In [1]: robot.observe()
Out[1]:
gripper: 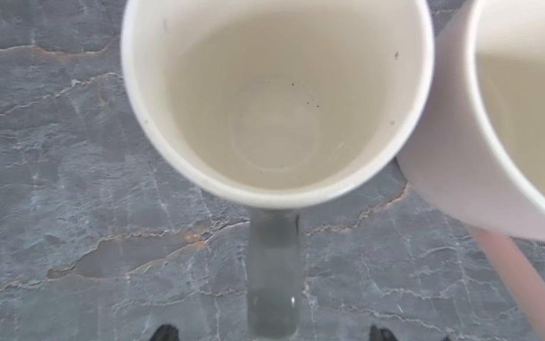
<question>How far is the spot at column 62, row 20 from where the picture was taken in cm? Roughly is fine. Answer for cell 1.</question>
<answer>20 cm.</answer>
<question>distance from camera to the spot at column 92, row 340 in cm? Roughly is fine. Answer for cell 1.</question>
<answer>19 cm.</answer>
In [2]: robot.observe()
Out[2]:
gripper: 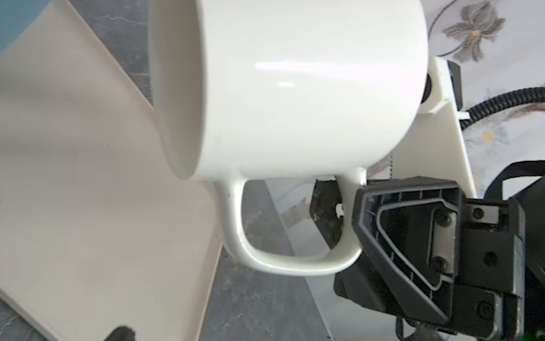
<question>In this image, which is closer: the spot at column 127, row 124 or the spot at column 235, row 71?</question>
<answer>The spot at column 235, row 71.</answer>
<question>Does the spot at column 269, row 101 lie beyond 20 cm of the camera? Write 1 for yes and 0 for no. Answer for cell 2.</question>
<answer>0</answer>
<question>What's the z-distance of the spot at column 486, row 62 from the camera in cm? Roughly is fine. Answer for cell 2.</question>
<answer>66 cm.</answer>
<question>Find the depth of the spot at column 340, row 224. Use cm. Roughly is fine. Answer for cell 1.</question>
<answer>19 cm.</answer>
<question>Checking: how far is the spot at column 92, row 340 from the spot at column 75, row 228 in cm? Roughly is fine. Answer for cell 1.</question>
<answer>5 cm.</answer>
